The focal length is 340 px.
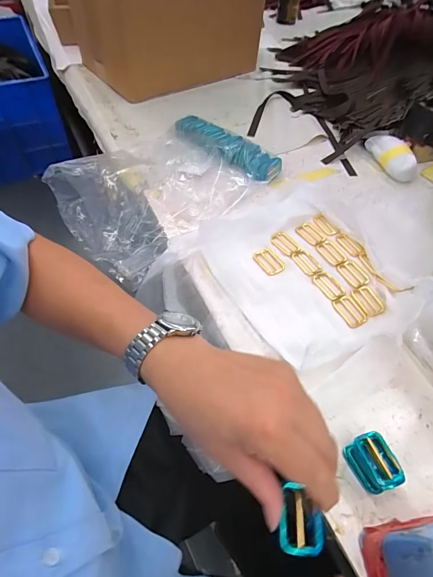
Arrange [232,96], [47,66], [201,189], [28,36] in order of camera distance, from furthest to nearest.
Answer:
[28,36] → [47,66] → [232,96] → [201,189]

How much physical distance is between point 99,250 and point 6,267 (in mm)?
217

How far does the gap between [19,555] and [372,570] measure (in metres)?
0.272

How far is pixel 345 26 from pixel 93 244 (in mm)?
891

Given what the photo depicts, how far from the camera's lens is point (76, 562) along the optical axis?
0.761 feet

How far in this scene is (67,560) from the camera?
0.748 ft

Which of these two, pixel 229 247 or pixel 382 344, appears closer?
pixel 382 344

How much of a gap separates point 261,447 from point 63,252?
284mm

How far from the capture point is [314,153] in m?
0.658

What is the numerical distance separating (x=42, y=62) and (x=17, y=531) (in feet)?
6.494

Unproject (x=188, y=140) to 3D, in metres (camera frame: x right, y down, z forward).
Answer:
(-0.052, -0.271, 0.615)

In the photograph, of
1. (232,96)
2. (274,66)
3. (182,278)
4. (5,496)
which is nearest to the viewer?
(5,496)

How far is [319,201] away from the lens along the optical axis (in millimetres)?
544

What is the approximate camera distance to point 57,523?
23.8cm

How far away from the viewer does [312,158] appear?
65.1cm

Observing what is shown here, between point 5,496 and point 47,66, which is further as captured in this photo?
point 47,66

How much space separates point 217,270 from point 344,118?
486 millimetres

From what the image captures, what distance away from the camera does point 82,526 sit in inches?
9.93

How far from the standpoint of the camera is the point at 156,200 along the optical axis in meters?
0.552

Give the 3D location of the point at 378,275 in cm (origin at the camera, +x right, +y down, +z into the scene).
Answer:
(22.8, -1.9, 47.3)

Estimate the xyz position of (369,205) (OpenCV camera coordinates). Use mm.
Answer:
(265, -144, 584)

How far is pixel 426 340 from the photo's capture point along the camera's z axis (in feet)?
1.285

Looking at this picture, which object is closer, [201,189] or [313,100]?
[201,189]
